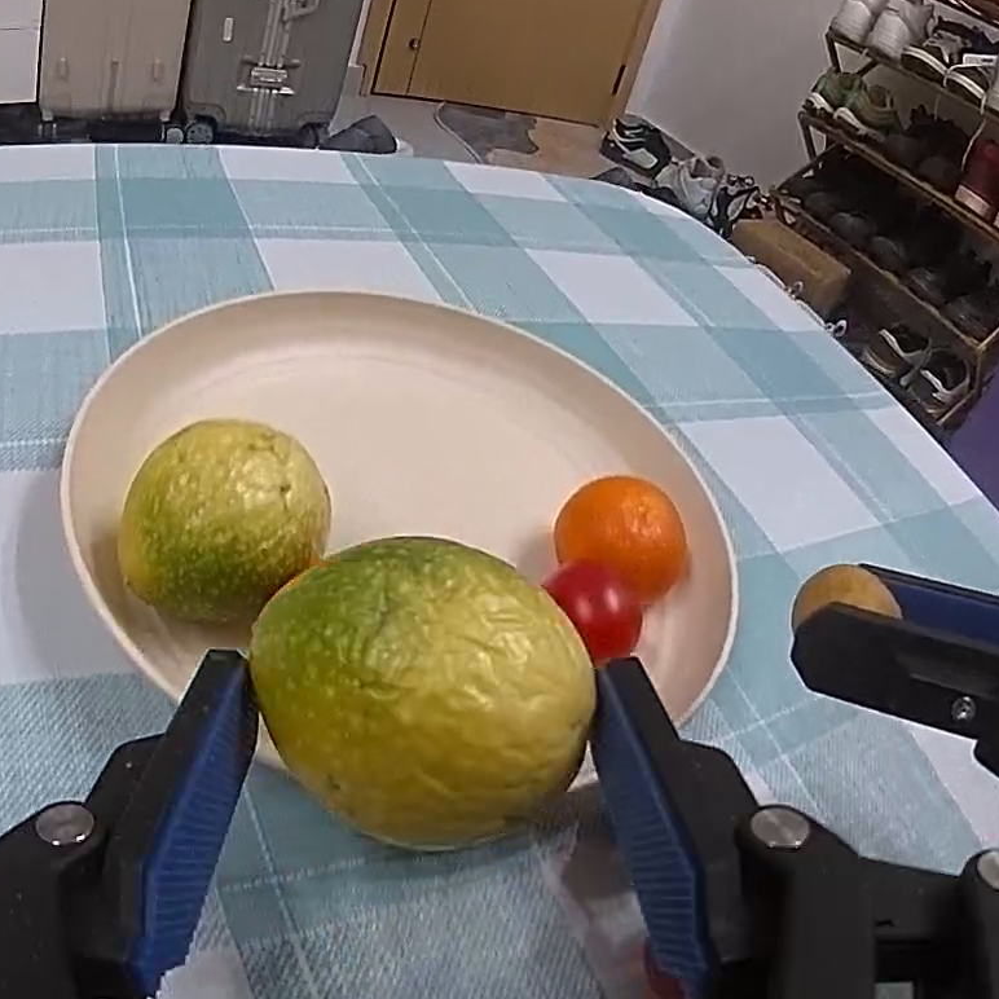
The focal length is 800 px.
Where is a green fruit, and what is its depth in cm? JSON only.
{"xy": [426, 690], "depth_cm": 9.8}
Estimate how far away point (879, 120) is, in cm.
139.3
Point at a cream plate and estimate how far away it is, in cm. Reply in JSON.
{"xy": [440, 421], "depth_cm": 28.0}
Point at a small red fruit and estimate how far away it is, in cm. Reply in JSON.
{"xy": [590, 590], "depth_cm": 19.9}
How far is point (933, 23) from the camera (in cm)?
122.8
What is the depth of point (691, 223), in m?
0.540
